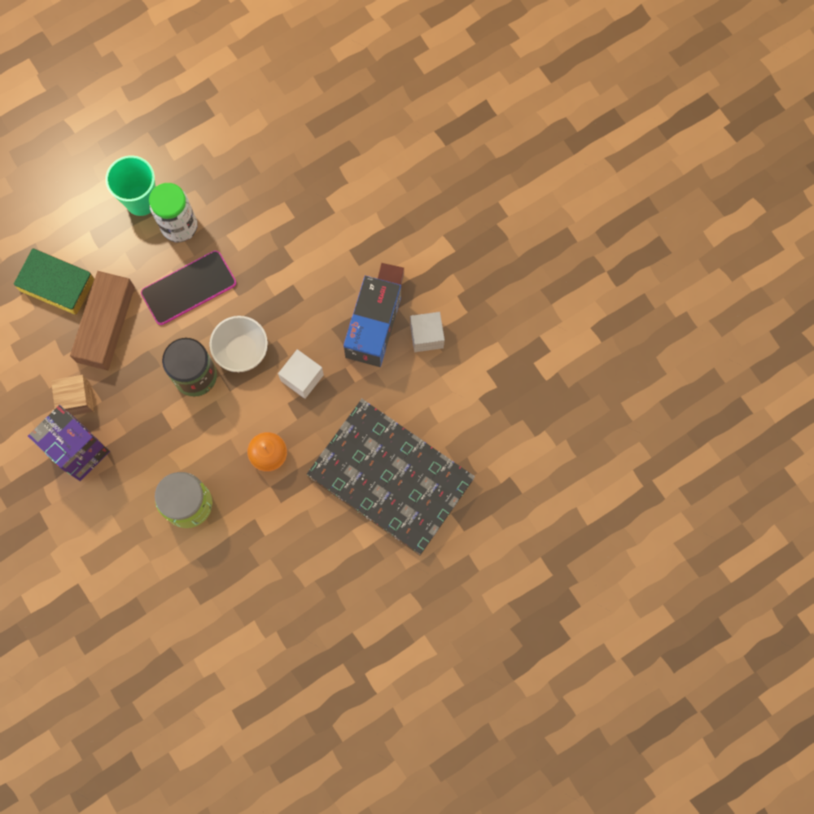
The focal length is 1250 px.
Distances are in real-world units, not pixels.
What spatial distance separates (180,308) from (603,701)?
956 mm

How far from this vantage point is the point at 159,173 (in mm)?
2186

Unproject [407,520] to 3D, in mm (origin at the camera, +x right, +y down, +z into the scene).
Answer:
(1, 185, 2029)

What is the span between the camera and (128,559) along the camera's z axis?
2036 mm

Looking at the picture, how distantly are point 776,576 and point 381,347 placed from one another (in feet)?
2.448

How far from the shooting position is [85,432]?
1.956 metres

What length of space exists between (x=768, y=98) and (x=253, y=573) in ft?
4.042

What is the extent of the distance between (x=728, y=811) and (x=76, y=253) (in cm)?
141.7

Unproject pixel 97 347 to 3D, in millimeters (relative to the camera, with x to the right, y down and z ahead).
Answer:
(-513, -98, 2066)

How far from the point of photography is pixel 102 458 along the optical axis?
81.41 inches

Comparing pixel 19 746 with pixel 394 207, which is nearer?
pixel 19 746

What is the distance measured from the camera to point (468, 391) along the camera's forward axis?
2104 millimetres

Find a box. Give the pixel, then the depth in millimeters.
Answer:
(372, 321), 2049 millimeters

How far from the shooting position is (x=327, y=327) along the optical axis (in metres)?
2.127

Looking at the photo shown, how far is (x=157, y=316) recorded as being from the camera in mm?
2120

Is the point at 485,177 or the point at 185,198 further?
the point at 485,177

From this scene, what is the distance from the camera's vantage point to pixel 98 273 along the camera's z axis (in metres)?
2.095

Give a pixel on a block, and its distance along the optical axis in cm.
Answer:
(426, 331), 207.5 cm
